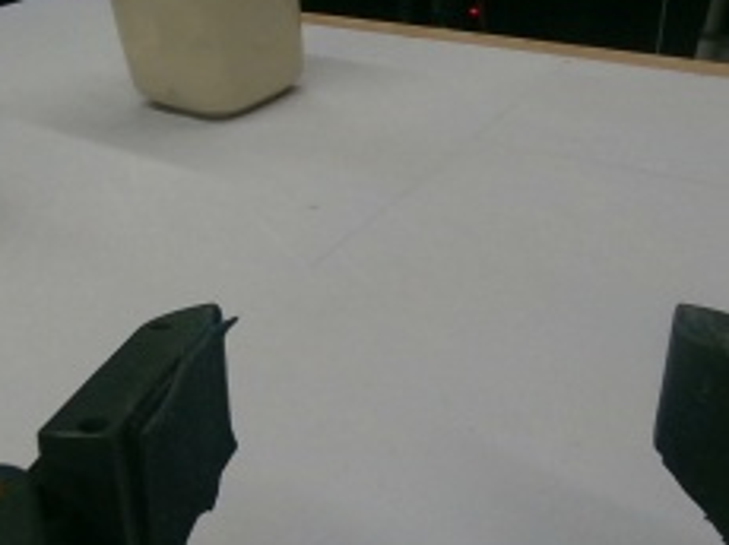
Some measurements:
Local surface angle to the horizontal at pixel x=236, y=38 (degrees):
88
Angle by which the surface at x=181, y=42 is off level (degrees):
90
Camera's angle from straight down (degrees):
57
